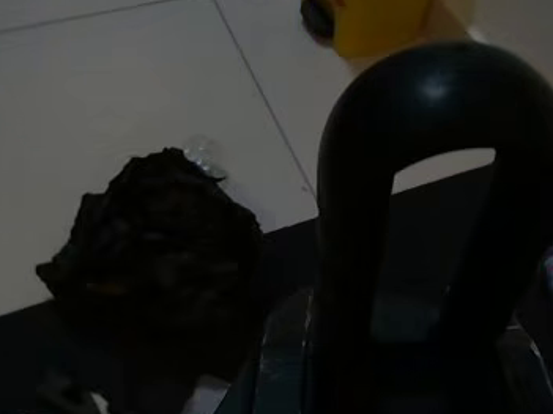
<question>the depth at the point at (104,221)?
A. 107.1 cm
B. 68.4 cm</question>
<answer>B.</answer>
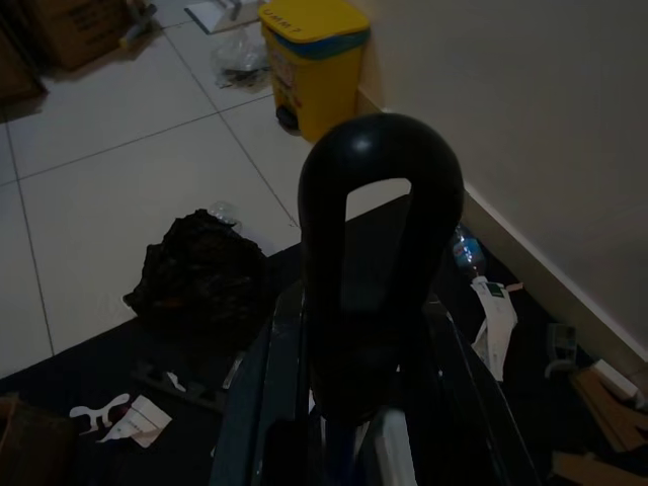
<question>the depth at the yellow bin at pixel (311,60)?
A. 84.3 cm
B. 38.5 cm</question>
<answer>A.</answer>
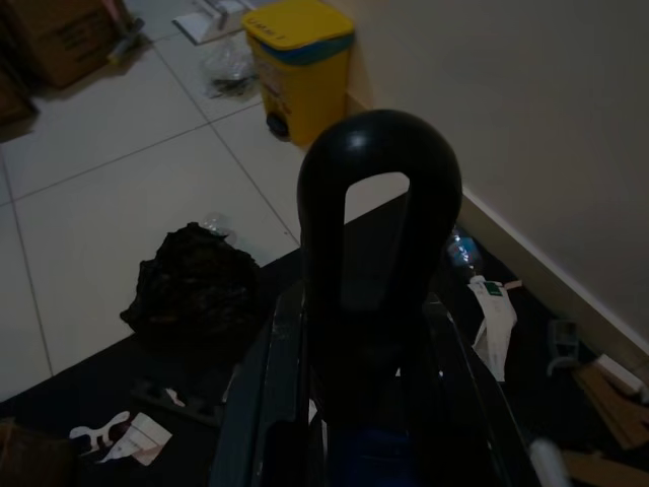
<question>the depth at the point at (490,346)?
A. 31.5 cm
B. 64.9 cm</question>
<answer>B.</answer>
